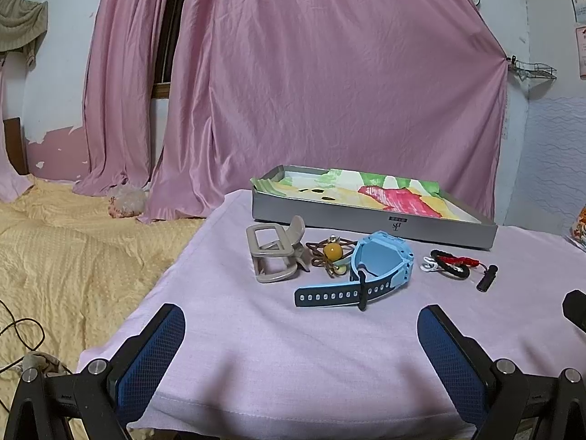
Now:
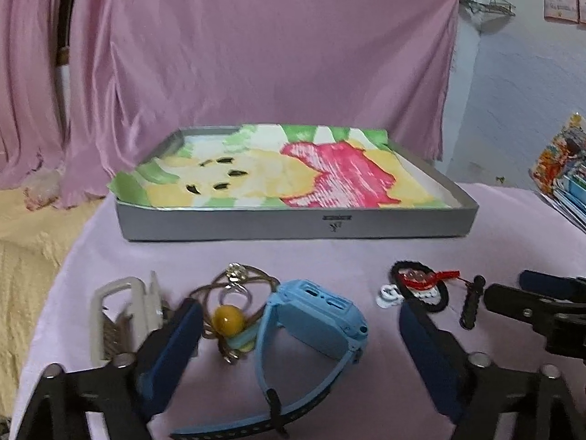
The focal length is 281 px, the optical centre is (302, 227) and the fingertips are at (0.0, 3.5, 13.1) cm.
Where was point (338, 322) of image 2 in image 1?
[398, 248]
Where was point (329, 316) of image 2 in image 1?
[393, 244]
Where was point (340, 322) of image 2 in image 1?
[399, 248]
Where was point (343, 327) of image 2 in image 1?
[400, 251]
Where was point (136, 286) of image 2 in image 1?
[279, 227]
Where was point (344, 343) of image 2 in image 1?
[400, 262]
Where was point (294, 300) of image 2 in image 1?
[374, 239]
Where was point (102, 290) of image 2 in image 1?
[254, 226]
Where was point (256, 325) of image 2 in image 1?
[348, 256]
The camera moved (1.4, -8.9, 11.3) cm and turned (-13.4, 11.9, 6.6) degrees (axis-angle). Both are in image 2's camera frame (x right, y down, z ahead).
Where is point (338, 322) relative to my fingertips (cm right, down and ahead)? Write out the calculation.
Match in image 1: (398, 248)
Lens distortion: small
Without the rotation = (398, 248) rotated by (13.4, -11.9, -6.6) degrees = (335, 175)
Shift in y = 175 − 322 = -147 px
Pixels from centre = 175 − 227 = -52 px
Depth = (focal length × move down − pixels from centre × move ahead) / shift = (281 × (-8.9) − (-52) × 11.3) / (-147) = (-2500.9 − (-587.6)) / (-147) = -1913.3 / (-147) = 13.0 cm
Right of the camera ≈ 1.8 cm
Down from the camera ≈ 4.6 cm
From the fingertips = (right, down, depth) − fingertips = (1.8, 4.6, 13.0) − (0.0, 3.5, 13.1) = (1.8, 1.1, -0.1) cm
If I closed now, would that point be between the fingertips? maybe
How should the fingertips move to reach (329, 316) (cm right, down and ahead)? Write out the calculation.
Match in image 1: (393, 244)
Lens distortion: small
Without the rotation = (393, 244) rotated by (13.4, -11.9, -6.6) degrees = (330, 171)
Shift in y = 171 − 316 = -145 px
Pixels from centre = 171 − 227 = -56 px
Depth = (focal length × move down − pixels from centre × move ahead) / shift = (281 × (-8.9) − (-56) × 11.3) / (-145) = (-2500.9 − (-632.8)) / (-145) = -1868.1 / (-145) = 12.9 cm
Right of the camera = (x − centre x) × depth / focal length = (329 − 302) × 12.9 / 281 = 1.2 cm
Down from the camera = (y − centre y) × depth / focal length = (316 − 227) × 12.9 / 281 = 4.1 cm
From the fingertips = (right, down, depth) − fingertips = (1.2, 4.1, 12.9) − (0.0, 3.5, 13.1) = (1.2, 0.6, -0.2) cm
If I closed now, would that point be between the fingertips? yes
